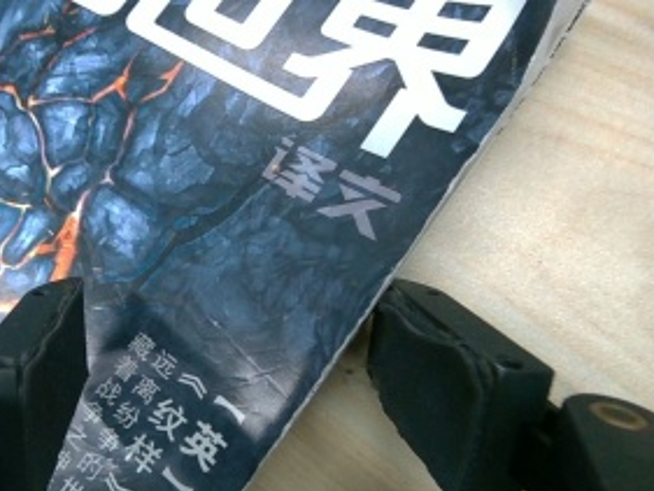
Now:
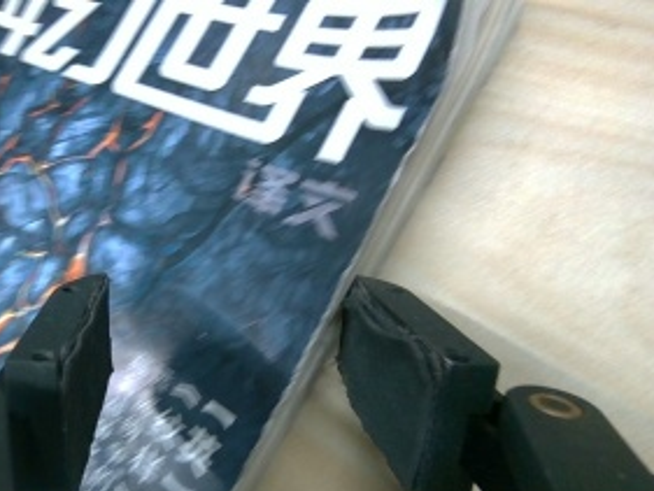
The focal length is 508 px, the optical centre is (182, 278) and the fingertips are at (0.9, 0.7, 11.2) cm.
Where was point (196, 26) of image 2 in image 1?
out of view
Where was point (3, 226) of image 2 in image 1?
out of view
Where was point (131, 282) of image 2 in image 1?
[135, 254]
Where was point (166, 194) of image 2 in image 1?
[182, 159]
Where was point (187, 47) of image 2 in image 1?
out of view
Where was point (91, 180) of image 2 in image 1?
[92, 129]
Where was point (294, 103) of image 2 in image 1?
[338, 81]
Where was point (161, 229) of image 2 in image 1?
[174, 198]
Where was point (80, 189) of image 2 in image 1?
[77, 137]
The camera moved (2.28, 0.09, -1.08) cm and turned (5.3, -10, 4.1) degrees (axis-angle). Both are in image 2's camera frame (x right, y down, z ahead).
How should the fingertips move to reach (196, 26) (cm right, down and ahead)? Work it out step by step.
In image 1: out of view, so can't triangulate
Estimated depth ≈ 14.2 cm
Right of the camera = (x - centre x) * depth / focal length = (196 - 182) * 14.2 / 508 = 0.4 cm
Down from the camera = (y - centre y) * depth / focal length = (26 - 278) * 14.2 / 508 = -7.0 cm
From the fingertips = (right, down, depth) - fingertips = (0.4, -7.0, 14.2) - (0.9, 0.7, 11.2) = (-0.5, -7.7, 3.0) cm
Between the fingers? no
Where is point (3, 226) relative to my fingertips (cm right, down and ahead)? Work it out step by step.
In image 1: out of view, so can't triangulate
Estimated depth ≈ 15.2 cm
Right of the camera = (x - centre x) * depth / focal length = (3 - 182) * 15.2 / 508 = -5.4 cm
Down from the camera = (y - centre y) * depth / focal length = (226 - 278) * 15.2 / 508 = -1.6 cm
From the fingertips = (right, down, depth) - fingertips = (-5.4, -1.6, 15.2) - (0.9, 0.7, 11.2) = (-6.3, -2.3, 4.0) cm
Between the fingers? no
